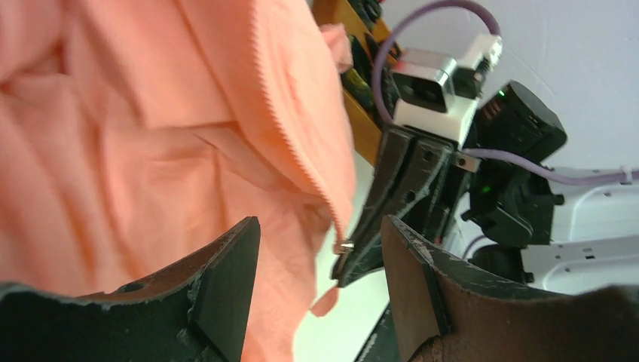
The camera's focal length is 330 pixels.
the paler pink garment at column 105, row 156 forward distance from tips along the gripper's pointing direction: 3.3 cm
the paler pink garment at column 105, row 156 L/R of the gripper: left
